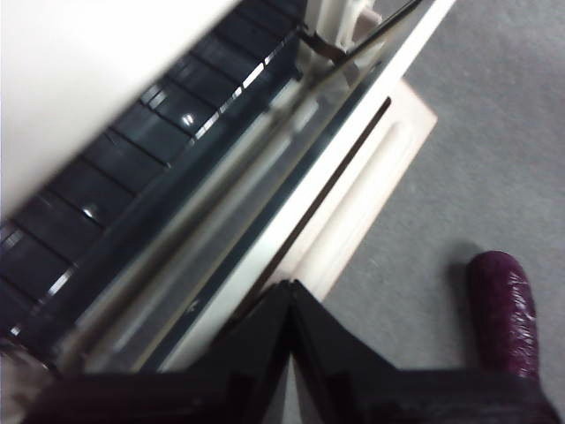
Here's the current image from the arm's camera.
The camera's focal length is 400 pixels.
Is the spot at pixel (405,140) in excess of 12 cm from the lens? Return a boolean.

True

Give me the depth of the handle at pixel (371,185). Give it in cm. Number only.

16.0

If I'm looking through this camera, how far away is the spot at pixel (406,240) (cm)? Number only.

32.1

